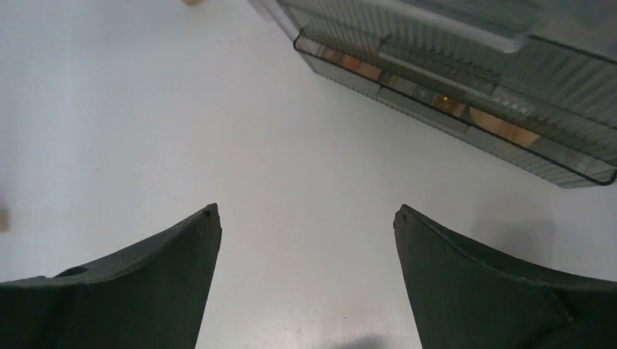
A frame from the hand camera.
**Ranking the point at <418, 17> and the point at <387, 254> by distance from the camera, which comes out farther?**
The point at <387, 254>

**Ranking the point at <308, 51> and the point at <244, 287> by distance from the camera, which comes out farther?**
The point at <244, 287>

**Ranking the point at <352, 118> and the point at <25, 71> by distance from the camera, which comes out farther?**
The point at <25, 71>

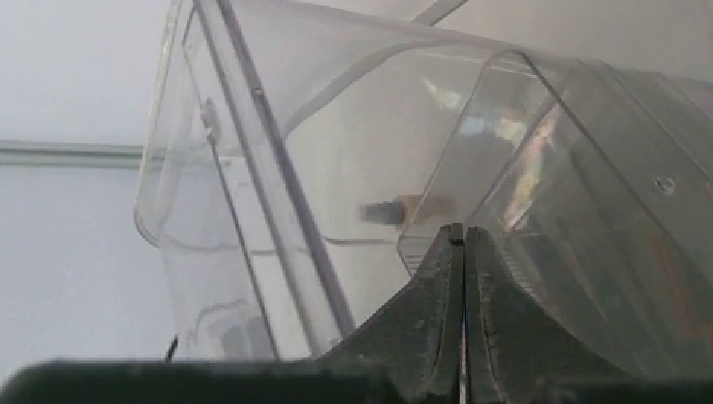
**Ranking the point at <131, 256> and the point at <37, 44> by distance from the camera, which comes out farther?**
The point at <131, 256>

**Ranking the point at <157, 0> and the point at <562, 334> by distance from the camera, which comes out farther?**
The point at <157, 0>

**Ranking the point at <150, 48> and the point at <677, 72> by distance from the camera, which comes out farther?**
The point at <150, 48>

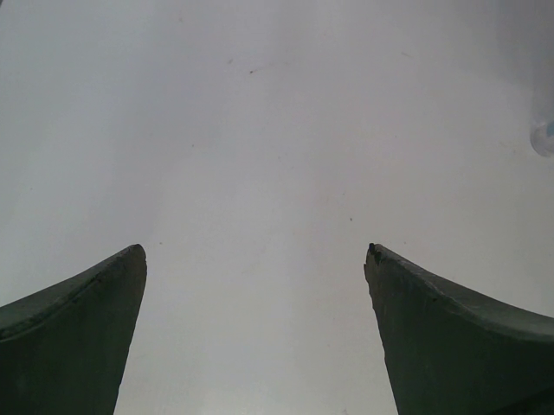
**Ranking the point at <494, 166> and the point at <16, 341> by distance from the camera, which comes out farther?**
The point at <494, 166>

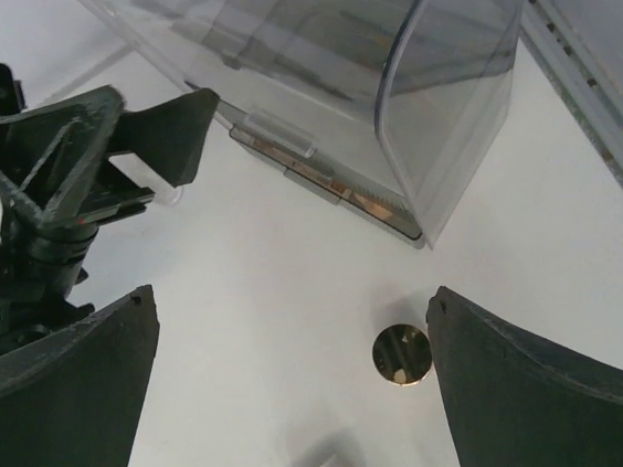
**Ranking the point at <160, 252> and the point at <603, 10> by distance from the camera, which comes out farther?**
The point at <160, 252>

